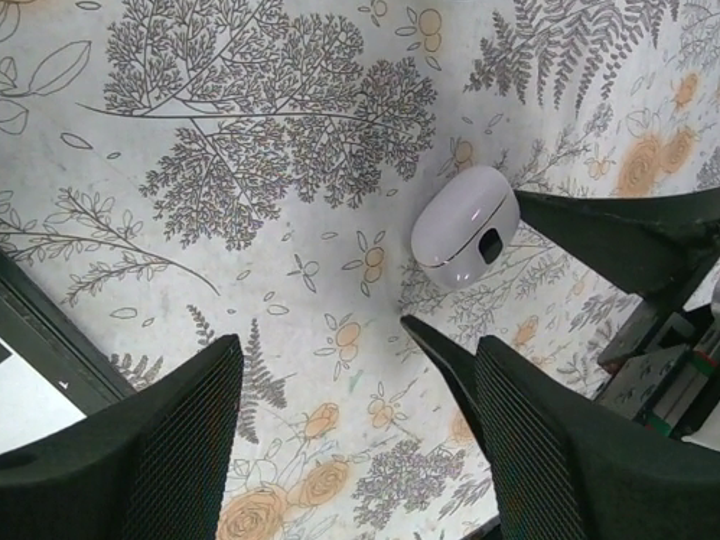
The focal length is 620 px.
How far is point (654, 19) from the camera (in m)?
0.322
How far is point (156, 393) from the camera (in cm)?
10.5
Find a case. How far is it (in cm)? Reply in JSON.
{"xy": [466, 225], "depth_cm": 26.0}
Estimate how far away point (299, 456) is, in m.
0.286
